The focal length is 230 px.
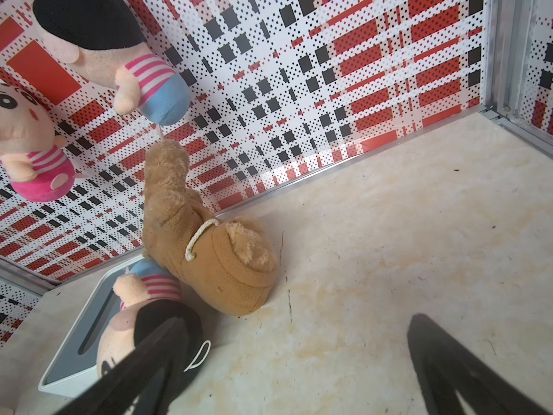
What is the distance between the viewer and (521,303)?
192mm

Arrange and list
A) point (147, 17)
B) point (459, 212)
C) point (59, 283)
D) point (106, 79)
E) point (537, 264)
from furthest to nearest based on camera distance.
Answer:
1. point (59, 283)
2. point (147, 17)
3. point (106, 79)
4. point (459, 212)
5. point (537, 264)

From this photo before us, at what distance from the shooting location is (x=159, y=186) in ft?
1.248

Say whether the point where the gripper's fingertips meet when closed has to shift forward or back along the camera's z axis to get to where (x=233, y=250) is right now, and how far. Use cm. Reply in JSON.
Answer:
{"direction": "forward", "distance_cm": 17.7}

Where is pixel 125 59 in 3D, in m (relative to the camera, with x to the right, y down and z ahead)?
(-0.190, -0.174, 0.307)

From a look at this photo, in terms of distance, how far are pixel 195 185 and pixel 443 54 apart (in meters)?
0.548

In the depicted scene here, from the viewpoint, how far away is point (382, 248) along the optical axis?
0.964 ft

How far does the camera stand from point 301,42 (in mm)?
375

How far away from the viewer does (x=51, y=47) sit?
0.911ft

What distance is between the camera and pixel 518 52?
0.326 meters

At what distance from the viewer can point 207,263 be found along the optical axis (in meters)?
0.280

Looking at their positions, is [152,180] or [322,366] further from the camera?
[152,180]

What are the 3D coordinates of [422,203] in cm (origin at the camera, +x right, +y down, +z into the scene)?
(20.4, -0.5, 30.8)

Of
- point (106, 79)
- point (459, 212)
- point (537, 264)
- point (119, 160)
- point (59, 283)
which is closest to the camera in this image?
point (537, 264)

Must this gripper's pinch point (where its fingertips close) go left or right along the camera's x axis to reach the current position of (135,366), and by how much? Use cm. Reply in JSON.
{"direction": "left", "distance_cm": 5.0}

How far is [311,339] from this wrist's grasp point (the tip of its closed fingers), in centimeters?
19.3

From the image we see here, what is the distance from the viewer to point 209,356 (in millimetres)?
313

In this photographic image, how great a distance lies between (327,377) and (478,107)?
48.9cm

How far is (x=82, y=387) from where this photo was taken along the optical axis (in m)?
0.353

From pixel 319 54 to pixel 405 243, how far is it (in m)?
0.314

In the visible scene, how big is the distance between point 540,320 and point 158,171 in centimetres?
48.1

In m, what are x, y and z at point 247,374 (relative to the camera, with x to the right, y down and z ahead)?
(-0.032, 0.180, 0.274)

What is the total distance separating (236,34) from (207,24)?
4.4 centimetres

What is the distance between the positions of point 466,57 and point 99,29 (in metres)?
0.534

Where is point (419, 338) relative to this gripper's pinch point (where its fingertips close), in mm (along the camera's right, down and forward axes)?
(47, -2, -10)

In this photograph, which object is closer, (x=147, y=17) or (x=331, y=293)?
(x=331, y=293)

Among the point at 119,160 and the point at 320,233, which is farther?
the point at 119,160
